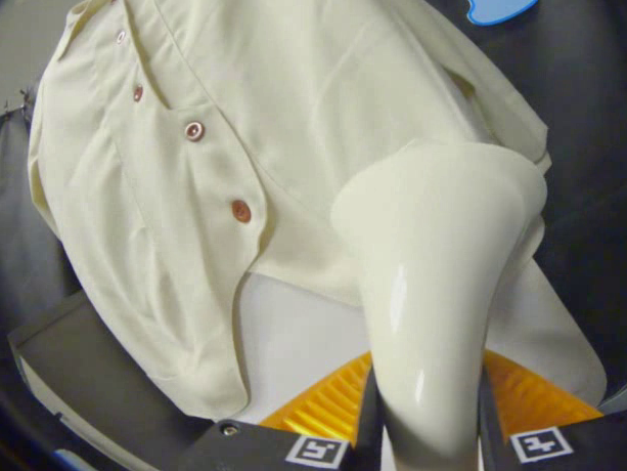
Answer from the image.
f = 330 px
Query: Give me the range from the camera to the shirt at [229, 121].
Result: Around 8.6 inches.
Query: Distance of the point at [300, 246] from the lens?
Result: Around 8.6 inches.
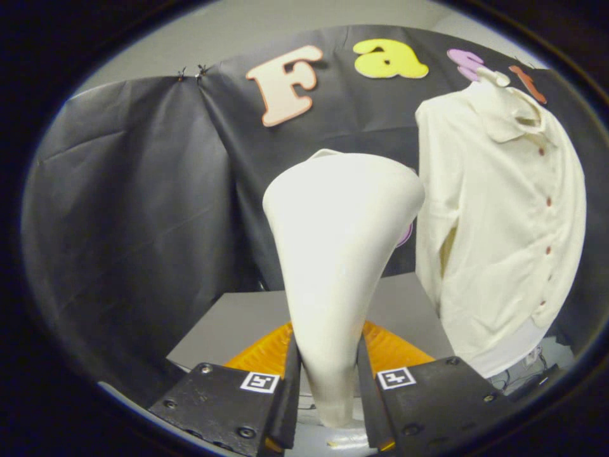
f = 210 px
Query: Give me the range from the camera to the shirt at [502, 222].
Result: Around 7.5 inches.
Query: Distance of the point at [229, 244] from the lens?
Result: Around 24.6 inches.
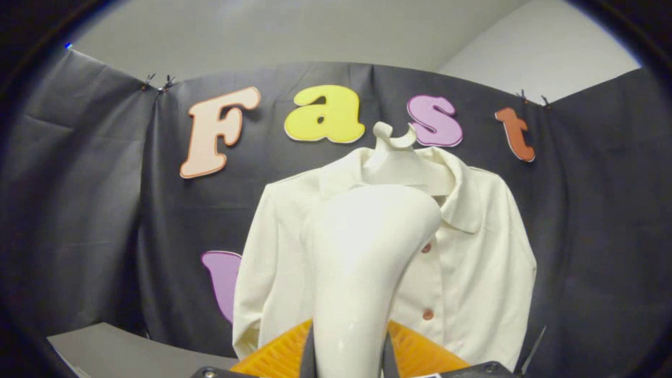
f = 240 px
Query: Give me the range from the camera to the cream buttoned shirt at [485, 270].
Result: Around 9.5 inches.
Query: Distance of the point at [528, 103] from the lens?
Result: Around 32.1 inches.
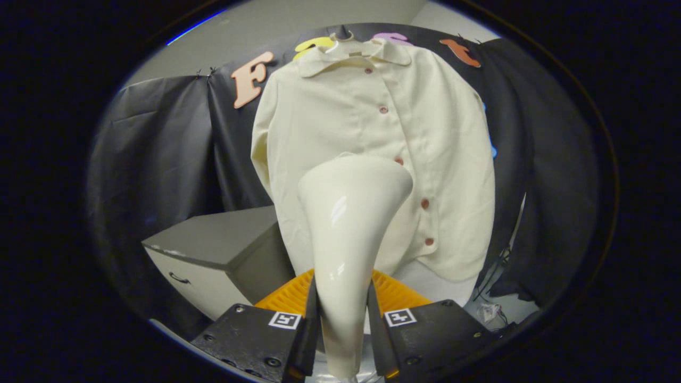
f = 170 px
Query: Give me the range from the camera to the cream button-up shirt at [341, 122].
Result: Around 9.4 inches.
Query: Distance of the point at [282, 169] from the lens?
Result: Around 10.4 inches.
